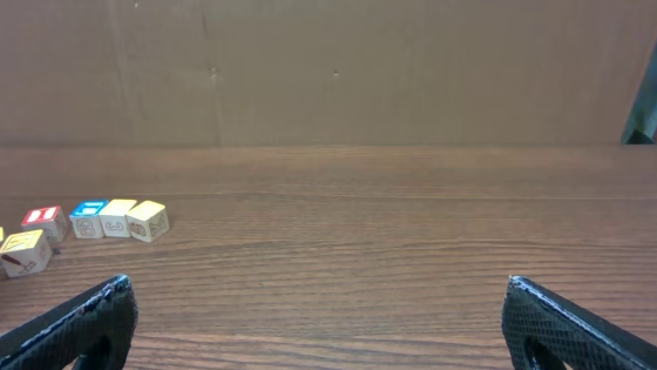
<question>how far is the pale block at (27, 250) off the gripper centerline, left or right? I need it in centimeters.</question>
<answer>left 27.5</answer>
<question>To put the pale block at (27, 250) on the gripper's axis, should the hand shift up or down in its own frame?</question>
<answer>down</answer>
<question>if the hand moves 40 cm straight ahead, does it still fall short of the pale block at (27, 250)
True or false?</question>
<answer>false</answer>
